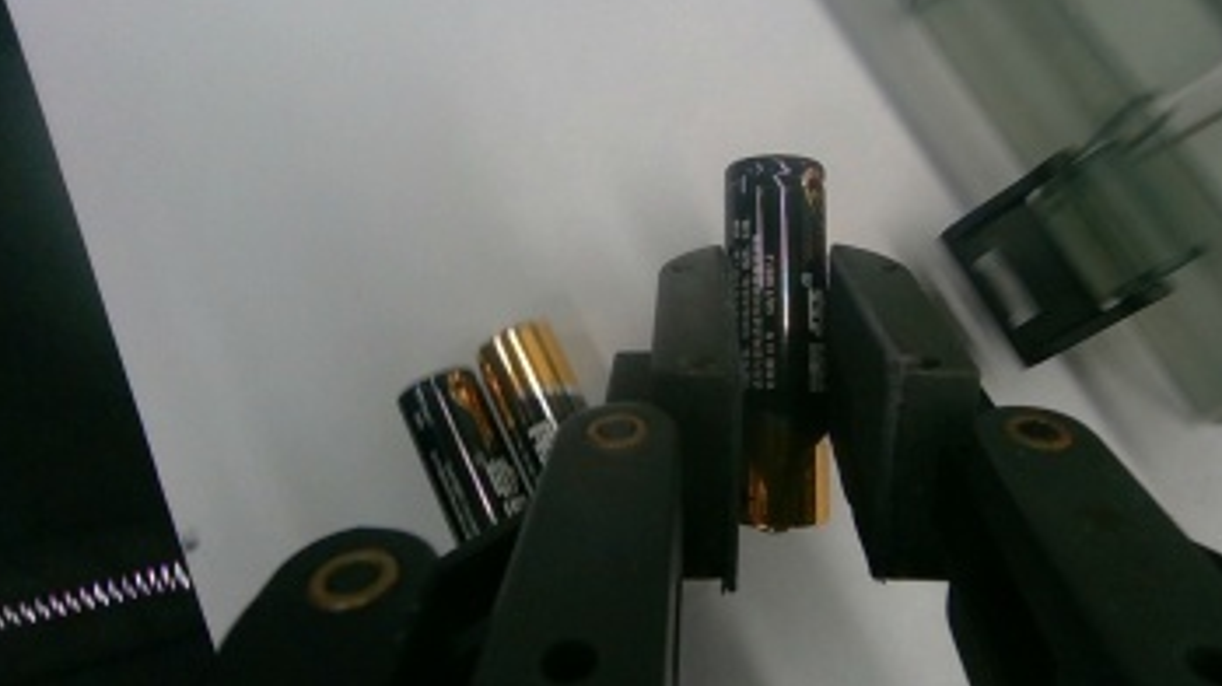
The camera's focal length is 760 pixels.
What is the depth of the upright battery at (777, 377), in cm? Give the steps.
Physical span ≈ 4.8 cm
Endpoints: (777, 155), (777, 530)
Apparent span = 530 − 155 = 375 px
Depth = focal length × physical span ÷ apparent span = 760 × 4.8 ÷ 375 = 9.7 cm
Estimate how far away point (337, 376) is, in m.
0.144
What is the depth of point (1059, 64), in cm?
11.1
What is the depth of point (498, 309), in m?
0.146
